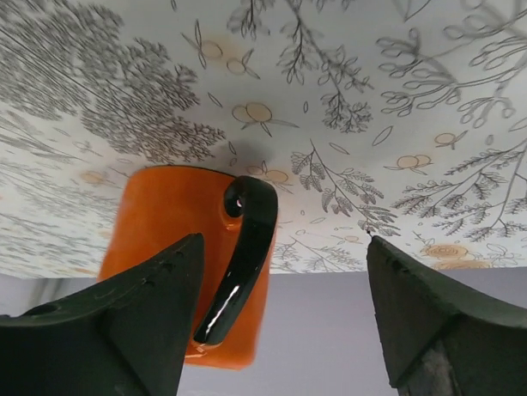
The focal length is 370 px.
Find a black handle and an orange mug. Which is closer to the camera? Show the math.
Black handle: at (249, 198), depth ≈ 14.8 cm
Orange mug: at (180, 200), depth ≈ 17.2 cm
Comparison: 14.8 < 17.2
Answer: black handle
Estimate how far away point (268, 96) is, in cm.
12.8
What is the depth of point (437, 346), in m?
0.08
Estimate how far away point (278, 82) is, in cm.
12.1
